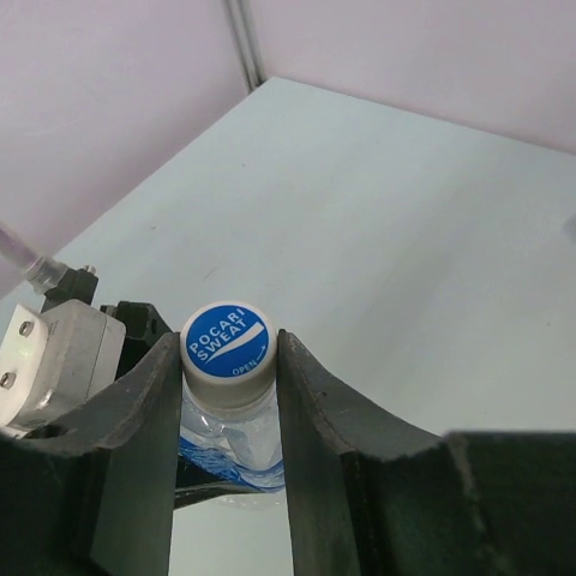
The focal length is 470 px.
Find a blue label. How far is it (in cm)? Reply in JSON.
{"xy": [226, 341], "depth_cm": 13.2}
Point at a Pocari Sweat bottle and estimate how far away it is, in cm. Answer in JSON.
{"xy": [243, 444], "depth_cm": 17.9}
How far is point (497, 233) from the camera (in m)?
0.522
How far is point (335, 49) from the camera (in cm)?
71.1
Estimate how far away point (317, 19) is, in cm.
69.6
